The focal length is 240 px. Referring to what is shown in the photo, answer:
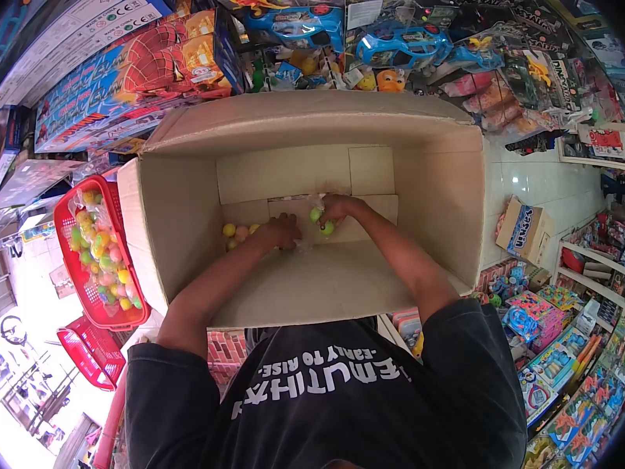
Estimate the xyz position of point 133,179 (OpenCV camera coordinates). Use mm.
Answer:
(-255, -80, 269)

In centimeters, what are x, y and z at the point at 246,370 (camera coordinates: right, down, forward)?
(-8.5, 17.9, 27.1)

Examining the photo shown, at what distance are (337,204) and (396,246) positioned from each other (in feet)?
0.64

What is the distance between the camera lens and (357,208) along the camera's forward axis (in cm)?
48.3

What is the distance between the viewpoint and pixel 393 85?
2.131ft

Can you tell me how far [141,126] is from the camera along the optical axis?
1.194 feet

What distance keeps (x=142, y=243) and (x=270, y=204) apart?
399 millimetres

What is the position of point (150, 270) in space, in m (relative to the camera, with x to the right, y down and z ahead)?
(-0.250, 0.056, 0.307)

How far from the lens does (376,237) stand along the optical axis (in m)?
0.42

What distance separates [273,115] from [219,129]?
0.07m

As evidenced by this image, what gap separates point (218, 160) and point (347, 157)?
357 mm

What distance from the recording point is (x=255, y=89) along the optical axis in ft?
1.81

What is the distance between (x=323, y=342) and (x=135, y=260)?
0.35 meters

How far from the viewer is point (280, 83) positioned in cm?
52.7

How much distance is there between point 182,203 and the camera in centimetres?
45.9

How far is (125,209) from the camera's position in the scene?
32.5 cm

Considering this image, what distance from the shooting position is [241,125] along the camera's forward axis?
26.2 centimetres
